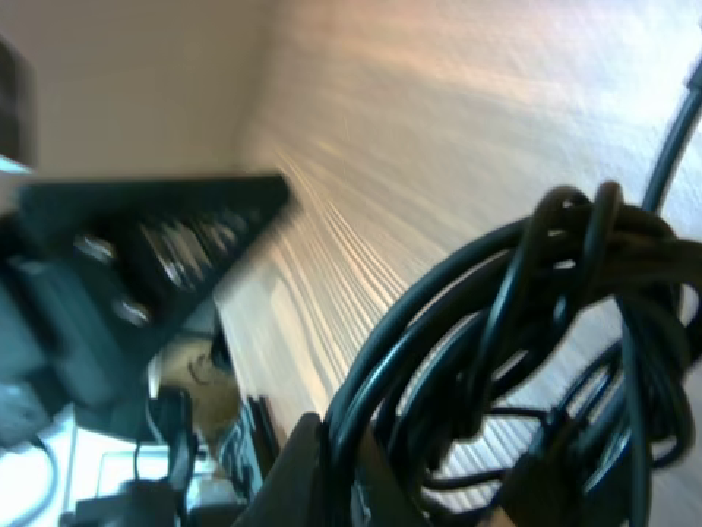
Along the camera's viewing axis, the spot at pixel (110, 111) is 681 millimeters out.
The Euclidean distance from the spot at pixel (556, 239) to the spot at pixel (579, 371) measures 123 millimeters.
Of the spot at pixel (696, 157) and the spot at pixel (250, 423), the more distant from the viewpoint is the spot at pixel (250, 423).
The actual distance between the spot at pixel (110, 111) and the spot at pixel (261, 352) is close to 430 millimeters.
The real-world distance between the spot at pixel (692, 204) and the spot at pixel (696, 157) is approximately 16 millimeters.
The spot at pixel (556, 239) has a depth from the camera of 90 millimeters.
